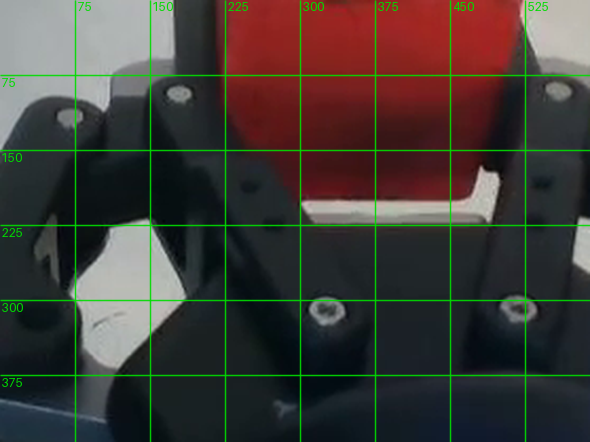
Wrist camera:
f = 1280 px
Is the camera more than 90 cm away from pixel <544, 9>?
nope

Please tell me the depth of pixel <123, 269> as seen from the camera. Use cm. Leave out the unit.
52.6

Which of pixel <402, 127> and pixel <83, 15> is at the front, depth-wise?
pixel <402, 127>

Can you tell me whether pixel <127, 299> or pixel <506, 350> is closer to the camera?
pixel <506, 350>

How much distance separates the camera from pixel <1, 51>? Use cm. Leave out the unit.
44.0

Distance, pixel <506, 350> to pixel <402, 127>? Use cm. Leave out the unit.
6.2

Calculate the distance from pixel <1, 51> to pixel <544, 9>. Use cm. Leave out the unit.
19.0

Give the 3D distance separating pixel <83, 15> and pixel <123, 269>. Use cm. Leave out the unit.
12.9

